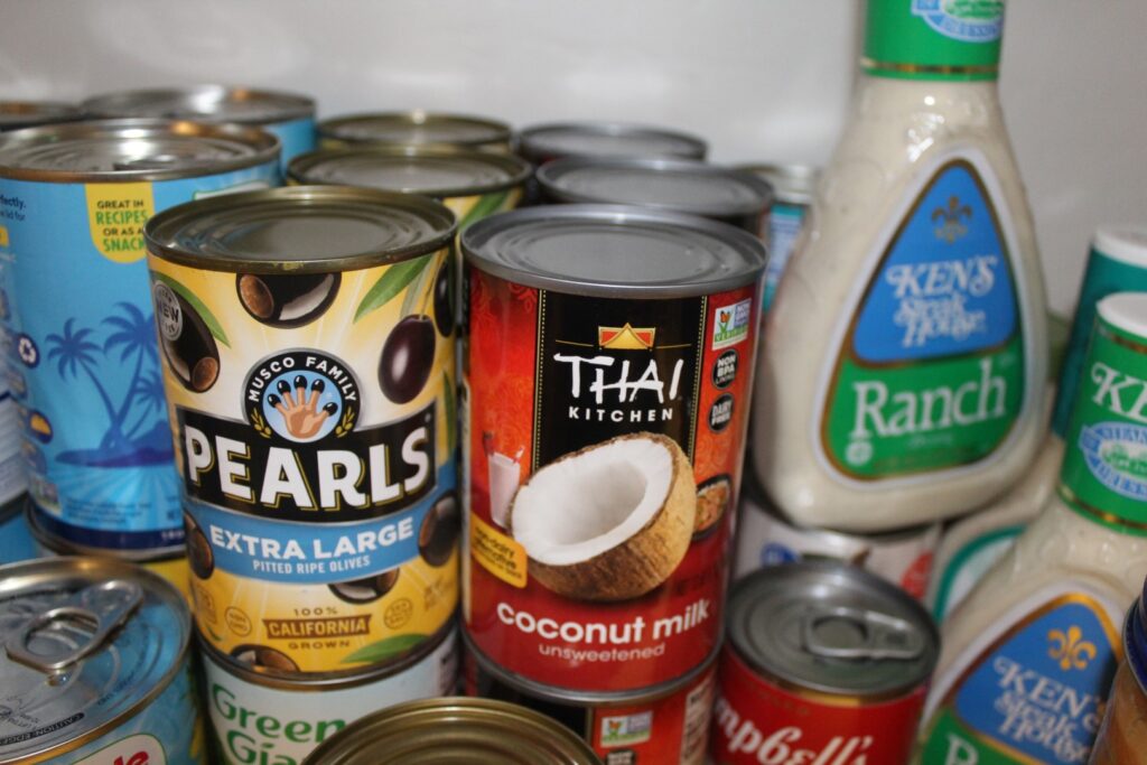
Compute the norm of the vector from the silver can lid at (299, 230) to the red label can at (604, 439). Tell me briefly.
Best guess: 9.9 centimeters.
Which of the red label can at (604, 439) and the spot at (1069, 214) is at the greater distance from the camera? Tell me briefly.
The more distant is the spot at (1069, 214).
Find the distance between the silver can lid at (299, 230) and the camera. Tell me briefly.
Roughly 39.7 centimeters.
